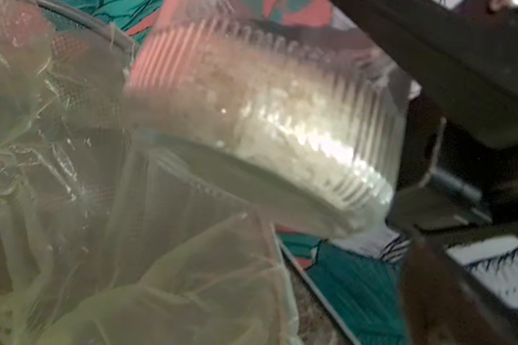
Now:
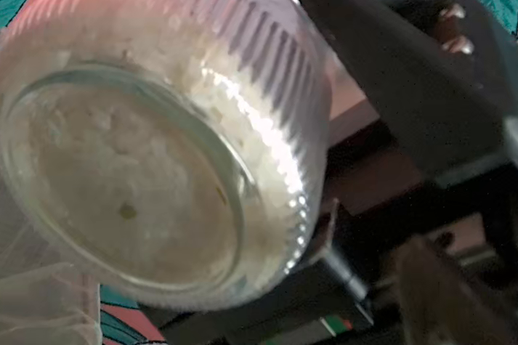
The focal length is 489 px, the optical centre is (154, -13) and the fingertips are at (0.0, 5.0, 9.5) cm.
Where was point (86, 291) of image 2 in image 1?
[262, 236]
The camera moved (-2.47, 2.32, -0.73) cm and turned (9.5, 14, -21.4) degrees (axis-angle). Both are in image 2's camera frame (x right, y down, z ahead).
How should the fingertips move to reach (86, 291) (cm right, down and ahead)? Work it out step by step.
In image 1: (262, 236)
Lens distortion: small, but non-square pixels can throw off triangulation
Estimated depth ≈ 23.1 cm
Right of the camera ≈ -3.2 cm
Down from the camera ≈ 13.5 cm
Offset = (right, down, depth) - fingertips = (-3.2, 13.5, 23.1) - (0.0, 5.0, 9.5) = (-3.2, 8.5, 13.6) cm
Would closing now pinch that exact spot? no
